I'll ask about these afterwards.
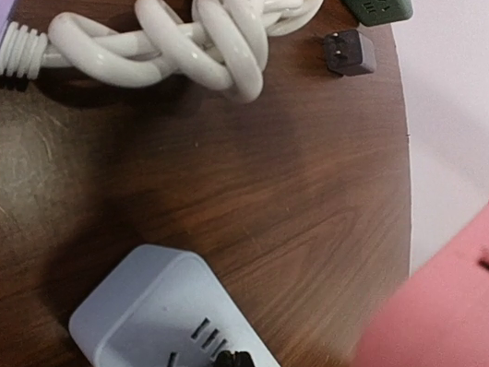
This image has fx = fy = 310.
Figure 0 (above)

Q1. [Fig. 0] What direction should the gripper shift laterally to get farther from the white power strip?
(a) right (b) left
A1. a

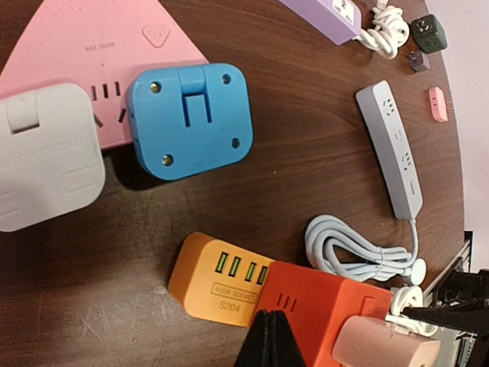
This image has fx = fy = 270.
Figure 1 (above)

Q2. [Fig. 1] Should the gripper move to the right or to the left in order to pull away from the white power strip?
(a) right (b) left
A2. b

